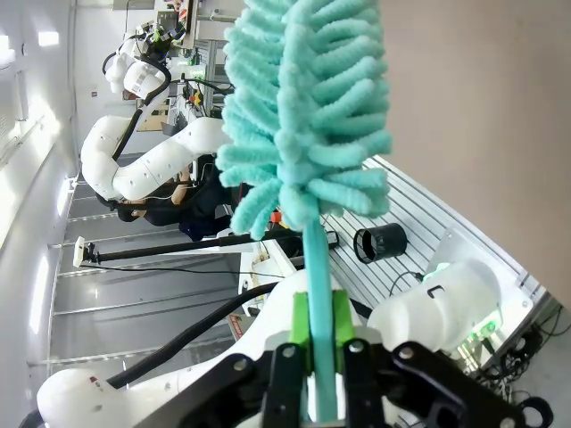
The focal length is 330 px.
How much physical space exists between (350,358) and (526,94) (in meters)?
0.390

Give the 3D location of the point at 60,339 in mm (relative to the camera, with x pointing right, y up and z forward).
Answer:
(-2135, -1141, 2529)

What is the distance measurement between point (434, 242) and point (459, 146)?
9.90 inches

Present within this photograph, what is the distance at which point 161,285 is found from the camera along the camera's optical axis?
11.387 feet

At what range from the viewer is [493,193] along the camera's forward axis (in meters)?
0.362

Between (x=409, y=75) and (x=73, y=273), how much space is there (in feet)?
13.042

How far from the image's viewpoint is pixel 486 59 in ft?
1.070

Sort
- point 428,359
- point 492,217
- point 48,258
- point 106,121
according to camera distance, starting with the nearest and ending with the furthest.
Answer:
point 428,359
point 492,217
point 106,121
point 48,258

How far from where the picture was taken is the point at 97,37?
4.344 meters

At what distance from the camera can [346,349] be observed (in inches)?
4.17

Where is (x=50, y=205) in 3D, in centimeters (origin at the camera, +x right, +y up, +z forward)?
(-299.5, 22.4, 353.3)

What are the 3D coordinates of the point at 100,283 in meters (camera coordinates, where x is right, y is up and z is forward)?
(-2.041, -0.703, 3.298)

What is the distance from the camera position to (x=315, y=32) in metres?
0.113

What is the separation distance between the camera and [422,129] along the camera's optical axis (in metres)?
0.459

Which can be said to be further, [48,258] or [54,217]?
[54,217]

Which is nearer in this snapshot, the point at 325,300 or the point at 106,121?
the point at 325,300

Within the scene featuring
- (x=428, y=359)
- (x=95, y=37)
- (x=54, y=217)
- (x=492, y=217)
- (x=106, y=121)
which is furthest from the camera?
(x=95, y=37)

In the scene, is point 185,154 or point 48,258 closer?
point 185,154

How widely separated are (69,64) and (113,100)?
1.138 m

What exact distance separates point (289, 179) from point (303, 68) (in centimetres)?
4.3

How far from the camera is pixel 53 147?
3.798 meters

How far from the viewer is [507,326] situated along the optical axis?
450 millimetres

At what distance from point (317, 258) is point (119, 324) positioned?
3.390 metres
